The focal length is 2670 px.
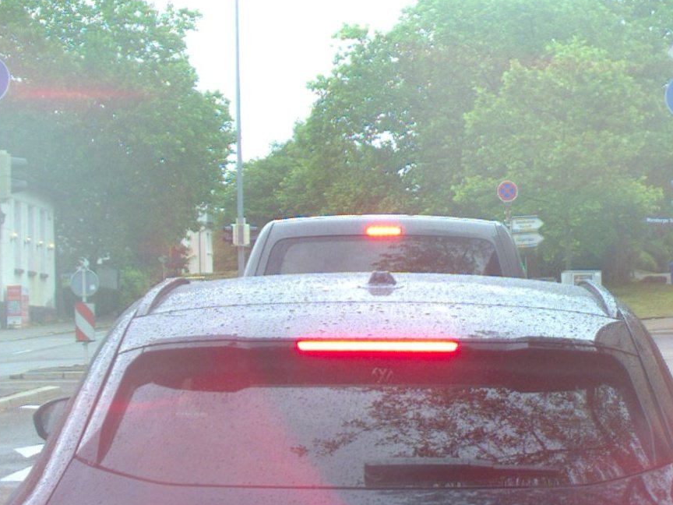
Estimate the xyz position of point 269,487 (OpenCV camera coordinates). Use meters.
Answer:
(-0.13, 0.46, 5.32)

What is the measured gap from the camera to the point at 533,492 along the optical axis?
530 cm

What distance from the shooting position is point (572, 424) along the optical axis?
5.32 meters

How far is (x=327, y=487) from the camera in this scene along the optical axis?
208 inches

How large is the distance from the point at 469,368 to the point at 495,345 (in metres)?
0.29

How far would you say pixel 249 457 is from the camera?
530cm

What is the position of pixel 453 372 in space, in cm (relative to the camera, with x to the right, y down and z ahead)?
(24, 24, 544)

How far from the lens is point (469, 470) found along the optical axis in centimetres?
531

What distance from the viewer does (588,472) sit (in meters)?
5.30

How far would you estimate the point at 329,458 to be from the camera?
5298mm

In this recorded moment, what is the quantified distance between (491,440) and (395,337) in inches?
11.0

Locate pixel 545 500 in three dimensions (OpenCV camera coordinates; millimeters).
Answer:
(414, 487, 5259)

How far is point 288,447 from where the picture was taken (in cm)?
532

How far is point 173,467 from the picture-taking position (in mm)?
5326

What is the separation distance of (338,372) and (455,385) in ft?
1.00
